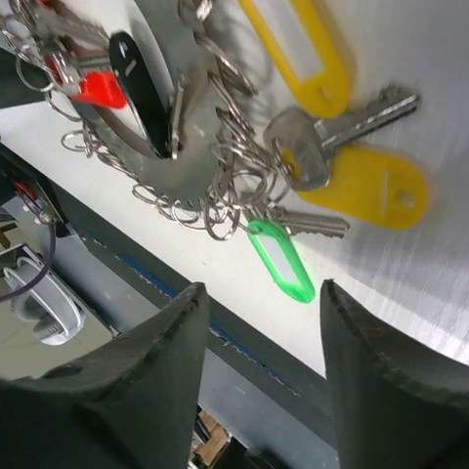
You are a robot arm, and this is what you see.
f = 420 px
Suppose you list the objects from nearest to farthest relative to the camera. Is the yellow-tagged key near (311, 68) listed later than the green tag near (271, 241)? No.
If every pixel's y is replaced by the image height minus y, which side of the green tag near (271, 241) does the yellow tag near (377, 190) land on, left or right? Right.
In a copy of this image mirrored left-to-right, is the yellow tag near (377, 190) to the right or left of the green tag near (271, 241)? Left.
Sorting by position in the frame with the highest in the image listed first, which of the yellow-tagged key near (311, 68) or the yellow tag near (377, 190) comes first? The yellow-tagged key.
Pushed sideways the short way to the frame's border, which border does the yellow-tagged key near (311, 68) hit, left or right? Right.
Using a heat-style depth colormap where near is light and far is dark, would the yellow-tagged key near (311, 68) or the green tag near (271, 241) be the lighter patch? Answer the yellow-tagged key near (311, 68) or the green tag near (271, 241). The yellow-tagged key.
